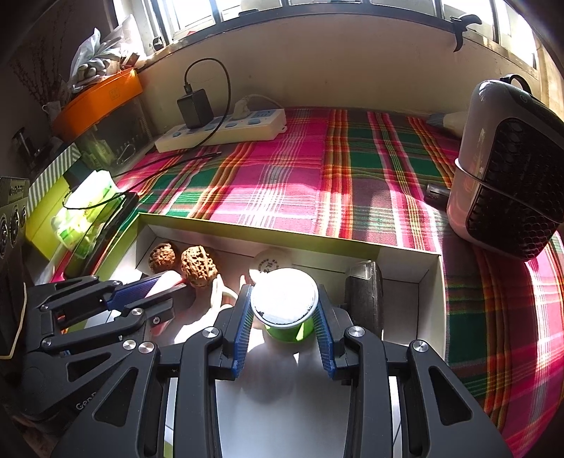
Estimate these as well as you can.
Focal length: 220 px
Is the separation between pixel (285, 327) and the camera under 60 millimetres?
A: No B: Yes
A
Is the gap between the camera and pixel (205, 353) smaller than 42 millimetres?
A: No B: Yes
A
How far is pixel (168, 104) from where the picture was taken?
A: 811 millimetres B: 406 millimetres
B
Compare pixel (226, 237) with pixel (247, 76): which one is closer to the camera?
A: pixel (247, 76) B: pixel (226, 237)
B
Depth to pixel (323, 205), please.
A: 1034 millimetres B: 330 millimetres C: 187 millimetres D: 584 millimetres
C
camera to pixel (383, 153) distance pls
A: 348 millimetres B: 230 millimetres
B
I need the actual distance from pixel (323, 205) to pixel (168, 104), not the on-screen one.
A: 483 millimetres B: 792 millimetres
A
